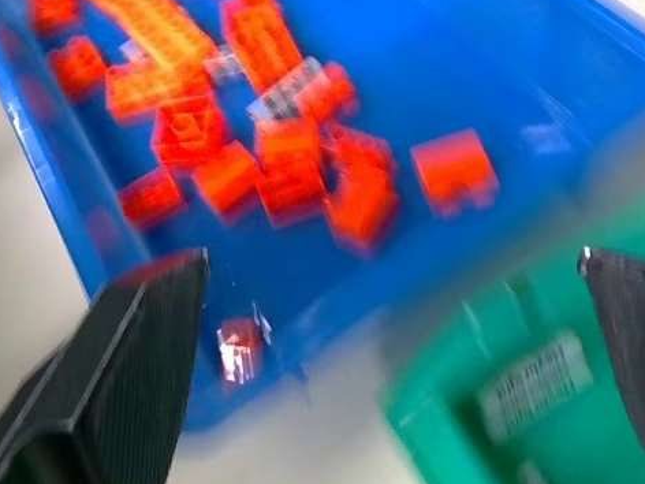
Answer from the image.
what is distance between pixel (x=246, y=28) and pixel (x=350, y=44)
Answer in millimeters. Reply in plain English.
A string stretched from pixel (x=246, y=28) to pixel (x=350, y=44) would measure 60 mm.
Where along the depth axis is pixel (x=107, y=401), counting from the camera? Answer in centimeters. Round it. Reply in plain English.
In camera coordinates, pixel (x=107, y=401) has a depth of 6 cm.
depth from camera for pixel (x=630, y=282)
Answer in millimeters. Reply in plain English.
The z-distance from the camera to pixel (x=630, y=282) is 88 mm.
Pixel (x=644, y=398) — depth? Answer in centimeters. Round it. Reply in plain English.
The distance from the camera to pixel (x=644, y=398) is 8 cm.
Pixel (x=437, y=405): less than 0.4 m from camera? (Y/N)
Y
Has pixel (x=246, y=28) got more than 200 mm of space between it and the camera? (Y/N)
Y
